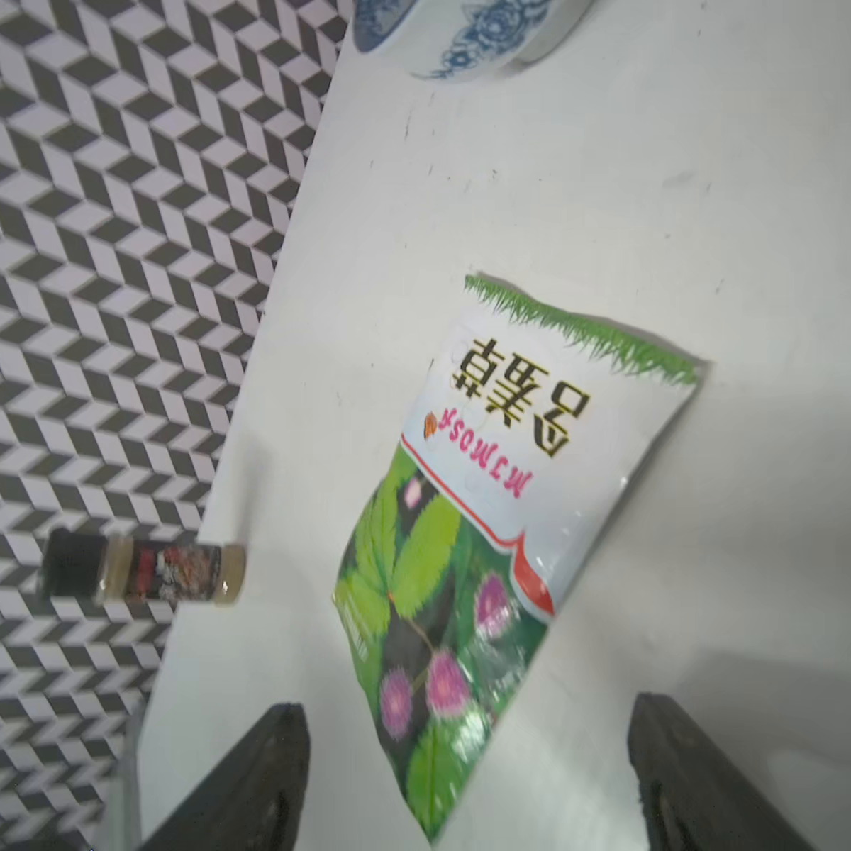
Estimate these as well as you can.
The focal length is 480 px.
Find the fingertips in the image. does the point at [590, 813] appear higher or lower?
The point at [590, 813] is lower in the image.
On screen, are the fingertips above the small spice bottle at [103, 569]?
No.
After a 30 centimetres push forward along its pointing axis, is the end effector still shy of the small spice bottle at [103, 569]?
No
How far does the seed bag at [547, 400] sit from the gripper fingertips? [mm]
About 80 millimetres.
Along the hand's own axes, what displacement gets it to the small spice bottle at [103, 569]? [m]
Move 0.213 metres left, 0.120 metres down and 0.176 metres forward.
